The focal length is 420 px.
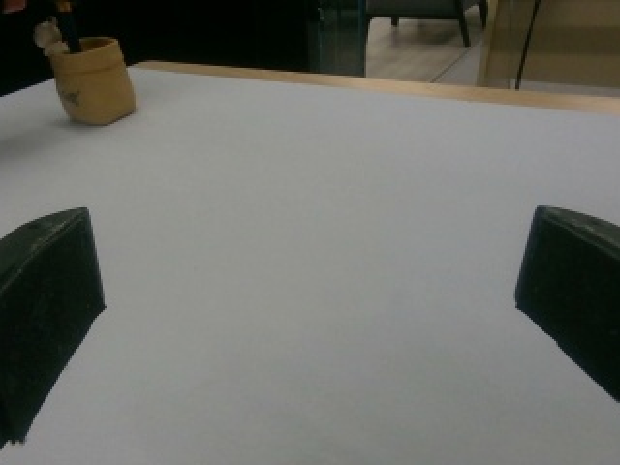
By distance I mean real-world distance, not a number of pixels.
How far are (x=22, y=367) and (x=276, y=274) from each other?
178 mm

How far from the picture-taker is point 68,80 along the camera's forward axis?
0.418 meters

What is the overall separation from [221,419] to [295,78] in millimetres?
502

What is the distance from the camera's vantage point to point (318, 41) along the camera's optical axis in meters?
1.683

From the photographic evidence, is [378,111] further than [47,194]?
Yes

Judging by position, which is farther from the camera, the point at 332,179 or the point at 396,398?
the point at 332,179

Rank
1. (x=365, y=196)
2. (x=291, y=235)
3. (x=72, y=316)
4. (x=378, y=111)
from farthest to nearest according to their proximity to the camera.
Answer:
1. (x=378, y=111)
2. (x=365, y=196)
3. (x=291, y=235)
4. (x=72, y=316)

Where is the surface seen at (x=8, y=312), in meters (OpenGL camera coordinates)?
(-0.043, -0.012, -0.057)

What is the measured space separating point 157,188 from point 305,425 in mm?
228

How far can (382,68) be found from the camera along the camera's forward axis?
114.46 inches

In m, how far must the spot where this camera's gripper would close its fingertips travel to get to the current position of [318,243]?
0.143

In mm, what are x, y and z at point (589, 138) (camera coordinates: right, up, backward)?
(212, 71, -334)

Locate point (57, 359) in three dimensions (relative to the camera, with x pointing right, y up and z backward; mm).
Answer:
(-44, -22, -70)

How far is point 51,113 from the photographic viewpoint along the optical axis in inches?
19.68

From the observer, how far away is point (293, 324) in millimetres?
206

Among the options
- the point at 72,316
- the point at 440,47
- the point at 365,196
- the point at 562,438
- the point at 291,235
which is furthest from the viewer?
the point at 440,47

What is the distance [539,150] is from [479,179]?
6.3 cm

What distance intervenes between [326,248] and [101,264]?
140 millimetres

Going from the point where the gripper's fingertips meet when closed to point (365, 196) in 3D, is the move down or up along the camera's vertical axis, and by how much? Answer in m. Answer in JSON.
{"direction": "up", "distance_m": 0.031}

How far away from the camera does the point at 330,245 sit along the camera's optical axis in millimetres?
254

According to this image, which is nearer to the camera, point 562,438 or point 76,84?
point 562,438

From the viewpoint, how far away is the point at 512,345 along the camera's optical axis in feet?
0.618

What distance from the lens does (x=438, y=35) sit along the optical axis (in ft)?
11.330

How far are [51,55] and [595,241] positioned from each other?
1.614 ft

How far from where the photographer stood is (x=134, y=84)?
57.1 centimetres

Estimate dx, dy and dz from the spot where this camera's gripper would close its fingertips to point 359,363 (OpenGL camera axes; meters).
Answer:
(0.021, -0.051, -0.073)

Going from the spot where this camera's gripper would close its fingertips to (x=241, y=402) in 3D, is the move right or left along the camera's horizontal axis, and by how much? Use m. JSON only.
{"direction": "left", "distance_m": 0.029}
